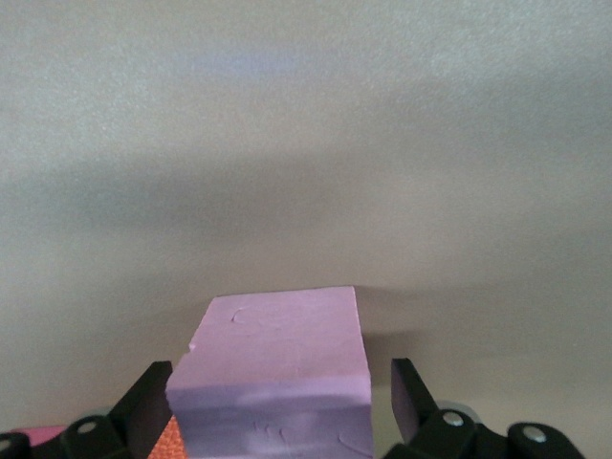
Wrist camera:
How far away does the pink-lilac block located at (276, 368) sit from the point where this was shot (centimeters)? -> about 11.9 centimeters
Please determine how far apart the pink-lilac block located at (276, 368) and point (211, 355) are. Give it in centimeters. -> about 2.6 centimeters
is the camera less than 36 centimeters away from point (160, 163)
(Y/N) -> Y
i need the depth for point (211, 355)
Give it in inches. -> about 5.1 inches
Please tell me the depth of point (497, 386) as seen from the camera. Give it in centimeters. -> about 17.7 centimeters
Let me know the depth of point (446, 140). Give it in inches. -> about 5.6 inches
